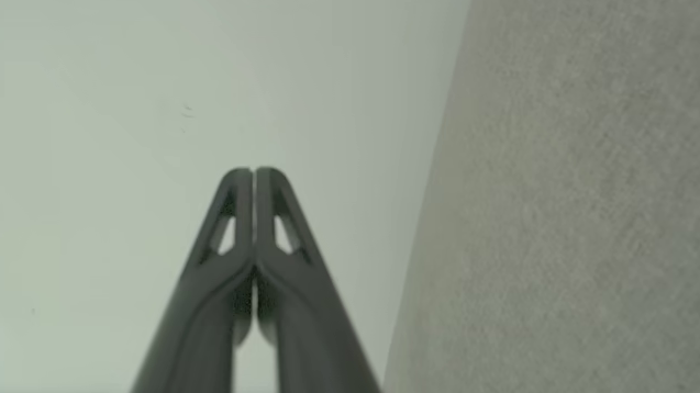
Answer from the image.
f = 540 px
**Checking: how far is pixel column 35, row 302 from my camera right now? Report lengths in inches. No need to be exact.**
24 in.

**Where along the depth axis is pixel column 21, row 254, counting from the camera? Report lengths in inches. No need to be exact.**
23 in.

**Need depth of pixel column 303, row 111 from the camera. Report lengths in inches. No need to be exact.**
Somewhere near 21 in.

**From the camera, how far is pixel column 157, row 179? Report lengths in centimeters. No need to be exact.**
About 56 cm from the camera.

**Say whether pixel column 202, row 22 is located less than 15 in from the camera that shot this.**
no

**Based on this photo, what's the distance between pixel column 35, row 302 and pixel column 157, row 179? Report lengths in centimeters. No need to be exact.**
That's roughly 24 cm.

